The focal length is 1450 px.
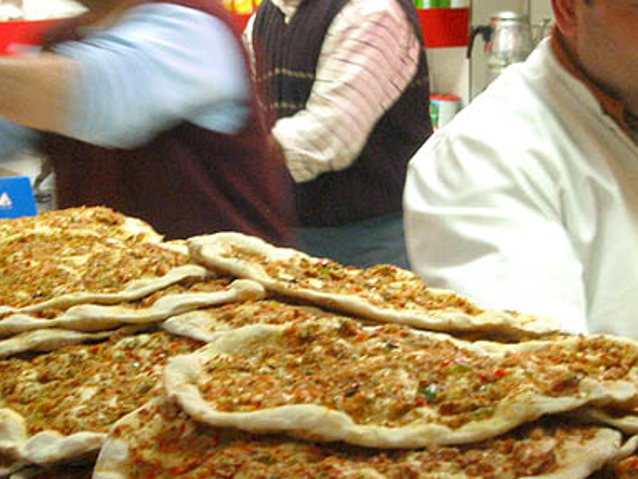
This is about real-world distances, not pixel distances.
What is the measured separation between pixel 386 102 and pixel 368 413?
2209 mm

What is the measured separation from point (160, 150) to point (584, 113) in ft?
2.30

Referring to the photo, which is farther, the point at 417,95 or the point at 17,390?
the point at 417,95

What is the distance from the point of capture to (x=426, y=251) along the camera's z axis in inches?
92.0

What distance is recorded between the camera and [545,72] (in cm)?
237

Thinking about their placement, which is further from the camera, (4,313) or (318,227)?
(318,227)

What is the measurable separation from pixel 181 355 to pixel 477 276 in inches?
33.2

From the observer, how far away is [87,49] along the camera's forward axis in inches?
87.5

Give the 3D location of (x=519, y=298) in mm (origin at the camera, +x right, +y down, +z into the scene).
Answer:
(296, 87, 2143)

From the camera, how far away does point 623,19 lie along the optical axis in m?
2.28

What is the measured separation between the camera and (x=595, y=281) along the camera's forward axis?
230 centimetres

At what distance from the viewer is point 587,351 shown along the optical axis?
153 centimetres

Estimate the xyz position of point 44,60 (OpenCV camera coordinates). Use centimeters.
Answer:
(-41, -27, 216)

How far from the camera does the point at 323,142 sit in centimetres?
336

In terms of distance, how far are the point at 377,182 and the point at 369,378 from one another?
221 centimetres

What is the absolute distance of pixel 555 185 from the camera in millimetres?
2292

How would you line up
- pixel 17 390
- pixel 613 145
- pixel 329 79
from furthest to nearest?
pixel 329 79
pixel 613 145
pixel 17 390

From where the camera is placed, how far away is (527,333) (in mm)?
1606

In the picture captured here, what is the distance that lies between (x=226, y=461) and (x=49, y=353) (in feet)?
1.40

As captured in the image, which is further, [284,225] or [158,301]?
[284,225]

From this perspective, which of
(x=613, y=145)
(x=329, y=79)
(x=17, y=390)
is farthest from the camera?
(x=329, y=79)

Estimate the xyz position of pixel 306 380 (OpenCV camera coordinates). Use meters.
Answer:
(-0.01, 0.13, 1.36)

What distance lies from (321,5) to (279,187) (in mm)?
1034
